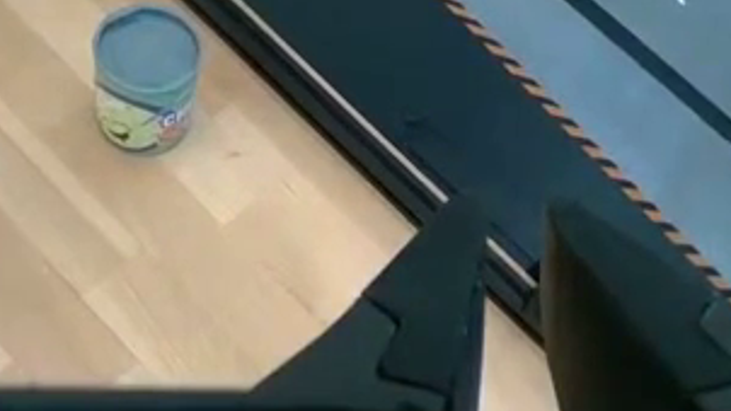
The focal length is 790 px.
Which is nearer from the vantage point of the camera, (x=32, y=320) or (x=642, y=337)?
(x=642, y=337)

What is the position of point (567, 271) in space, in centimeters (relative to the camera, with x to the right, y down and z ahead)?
(2.4, 0.8, 9.0)

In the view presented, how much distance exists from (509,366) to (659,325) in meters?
0.494

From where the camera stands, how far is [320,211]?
55.7 cm

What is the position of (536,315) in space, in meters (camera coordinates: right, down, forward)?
(0.120, 0.076, 0.548)

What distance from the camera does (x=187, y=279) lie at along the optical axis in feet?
1.687

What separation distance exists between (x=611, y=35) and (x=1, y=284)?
1705 mm

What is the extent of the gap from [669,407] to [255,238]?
0.482 metres

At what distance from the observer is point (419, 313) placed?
7.3 centimetres

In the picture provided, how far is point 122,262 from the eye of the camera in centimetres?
50.7

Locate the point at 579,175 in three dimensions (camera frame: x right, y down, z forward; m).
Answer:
(0.465, -0.066, 1.659)

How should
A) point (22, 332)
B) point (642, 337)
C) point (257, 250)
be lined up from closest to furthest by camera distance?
1. point (642, 337)
2. point (22, 332)
3. point (257, 250)

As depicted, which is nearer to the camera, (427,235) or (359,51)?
(427,235)

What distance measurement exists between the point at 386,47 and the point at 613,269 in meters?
1.609

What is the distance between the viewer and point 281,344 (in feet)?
1.684

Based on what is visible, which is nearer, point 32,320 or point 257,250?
point 32,320

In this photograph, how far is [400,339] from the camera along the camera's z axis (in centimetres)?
6.8

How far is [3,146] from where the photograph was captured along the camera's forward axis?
1.694 feet

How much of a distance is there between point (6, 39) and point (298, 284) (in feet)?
0.860

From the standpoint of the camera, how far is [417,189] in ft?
1.855

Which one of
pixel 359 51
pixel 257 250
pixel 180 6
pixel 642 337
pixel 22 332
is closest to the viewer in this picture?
pixel 642 337

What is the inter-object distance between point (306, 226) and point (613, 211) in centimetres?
123.5

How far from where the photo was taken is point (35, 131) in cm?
52.5
